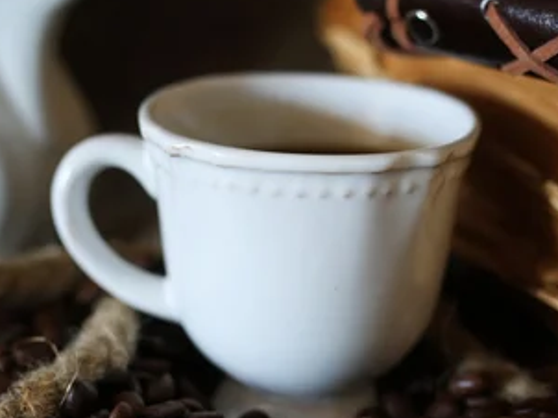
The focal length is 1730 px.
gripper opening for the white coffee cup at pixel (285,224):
9.0 cm
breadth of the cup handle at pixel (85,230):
2.4 cm
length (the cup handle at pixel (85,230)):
4.2 cm
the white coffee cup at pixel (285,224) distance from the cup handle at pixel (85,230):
6.4 cm
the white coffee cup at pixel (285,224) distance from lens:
37.6 cm
